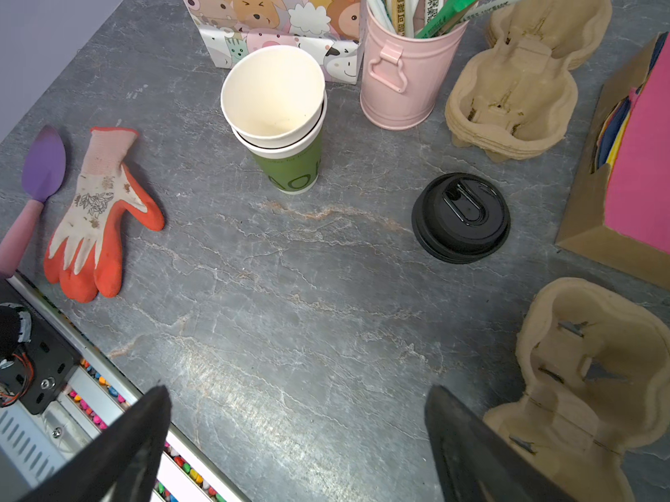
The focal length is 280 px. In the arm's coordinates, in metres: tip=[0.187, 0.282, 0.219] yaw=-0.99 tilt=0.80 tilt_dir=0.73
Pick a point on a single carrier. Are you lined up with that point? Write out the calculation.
Single carrier: pixel (594, 369)
Spot straight below the gripper: (325, 365)
Offset right in the picture ≈ 0.248 m
Offset up in the picture ≈ 0.001 m
Picture right, in the arm's axes = (cos(yaw), sin(yaw)) = (cos(-0.99), sin(-0.99)) = (0.549, -0.836)
Picture up, in the arm's axes = (-sin(yaw), cos(yaw)) = (0.836, 0.549)
Move = offset right · picture right + offset up · picture up = 0.248 · (0.549, -0.836) + 0.001 · (0.836, 0.549) = (0.137, -0.207) m
Goal = tip + move = (0.187, 0.282) + (0.137, -0.207) = (0.324, 0.075) m
Length of the move = √(0.137² + (-0.207)²) = 0.248 m
Lined up (within 0.02 m)? 0.248 ≥ 0.02, so no
